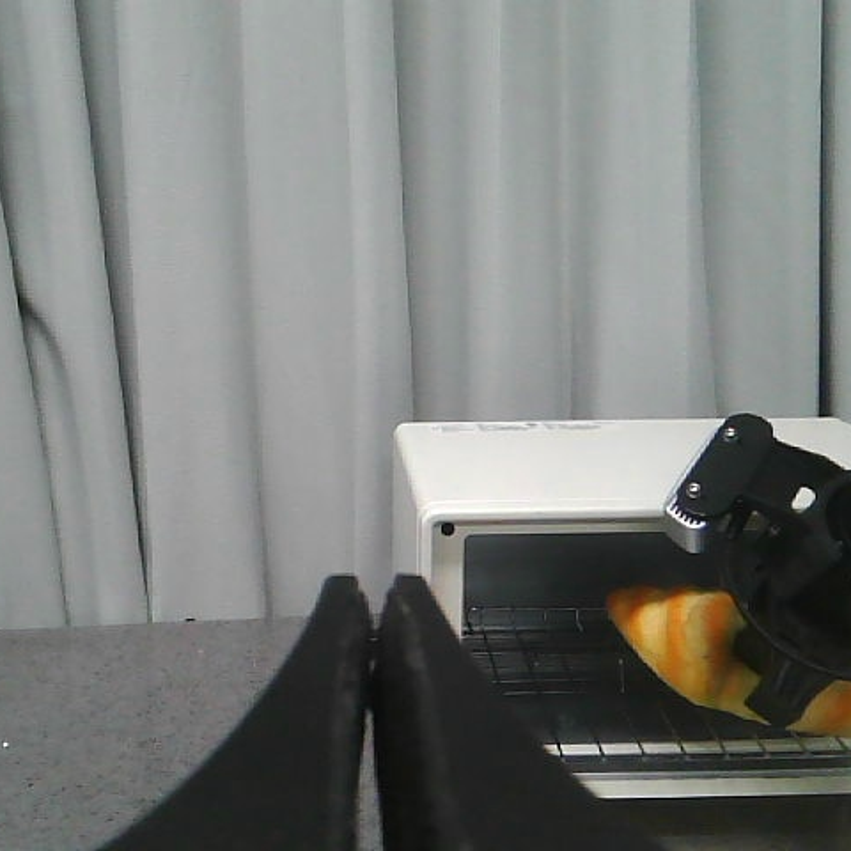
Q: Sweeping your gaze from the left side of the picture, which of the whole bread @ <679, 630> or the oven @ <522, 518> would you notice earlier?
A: the oven
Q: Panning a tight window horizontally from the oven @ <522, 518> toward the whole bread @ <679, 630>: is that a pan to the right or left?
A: right
